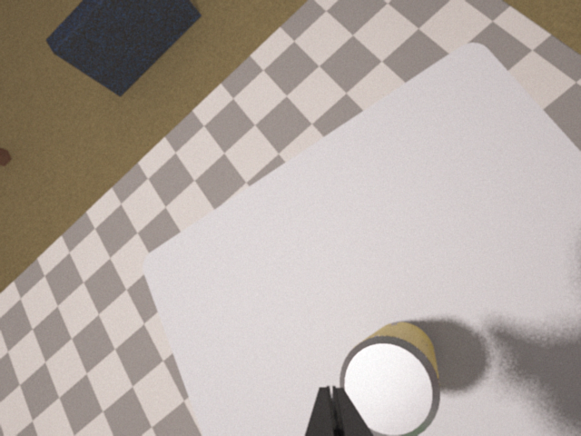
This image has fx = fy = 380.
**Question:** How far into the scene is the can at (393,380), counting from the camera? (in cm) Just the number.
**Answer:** 20.2

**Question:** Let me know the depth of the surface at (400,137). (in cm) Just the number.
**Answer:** 36.2

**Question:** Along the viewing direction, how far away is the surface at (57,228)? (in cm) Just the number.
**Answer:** 170.7

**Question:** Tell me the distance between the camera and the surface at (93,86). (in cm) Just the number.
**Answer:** 180.4

